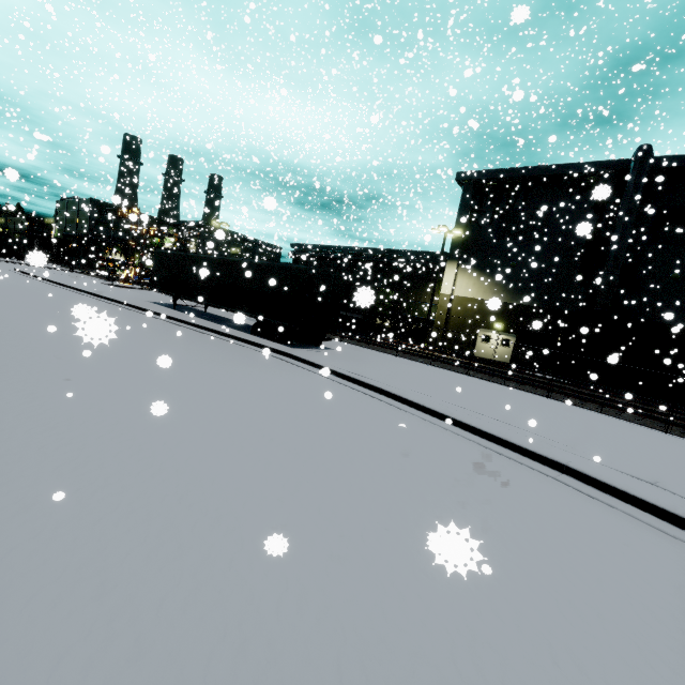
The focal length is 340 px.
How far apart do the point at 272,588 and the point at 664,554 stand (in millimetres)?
5307

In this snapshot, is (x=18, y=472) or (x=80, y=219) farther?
(x=80, y=219)

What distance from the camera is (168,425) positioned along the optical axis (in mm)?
5820

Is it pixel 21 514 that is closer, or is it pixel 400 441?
pixel 21 514

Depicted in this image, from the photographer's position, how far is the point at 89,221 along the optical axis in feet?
243

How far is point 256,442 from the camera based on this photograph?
577 cm

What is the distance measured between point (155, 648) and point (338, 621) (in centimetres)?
134

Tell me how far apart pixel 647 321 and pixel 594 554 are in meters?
26.5

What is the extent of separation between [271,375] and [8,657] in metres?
8.59

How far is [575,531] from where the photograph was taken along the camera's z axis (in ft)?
15.9

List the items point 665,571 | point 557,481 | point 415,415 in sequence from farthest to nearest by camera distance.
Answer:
point 415,415 → point 557,481 → point 665,571

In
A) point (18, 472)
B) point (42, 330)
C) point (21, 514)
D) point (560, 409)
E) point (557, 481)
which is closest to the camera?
point (21, 514)

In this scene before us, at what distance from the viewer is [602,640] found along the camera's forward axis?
308 centimetres

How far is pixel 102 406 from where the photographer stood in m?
6.12

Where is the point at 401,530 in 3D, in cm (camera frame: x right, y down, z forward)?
(71, 226, 412)

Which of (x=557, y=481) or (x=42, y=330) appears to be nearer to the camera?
(x=557, y=481)

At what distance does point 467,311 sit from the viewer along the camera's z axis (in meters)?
30.7

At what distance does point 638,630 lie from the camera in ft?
10.7

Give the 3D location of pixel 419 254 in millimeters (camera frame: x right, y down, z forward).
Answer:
(9636, -11118, 43125)

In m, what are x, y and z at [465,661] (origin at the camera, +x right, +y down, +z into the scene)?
(0.94, 2.46, 2.64)

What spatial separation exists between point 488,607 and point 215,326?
655 inches

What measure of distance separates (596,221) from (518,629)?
29952mm

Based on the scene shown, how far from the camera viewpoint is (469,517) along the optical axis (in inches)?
184
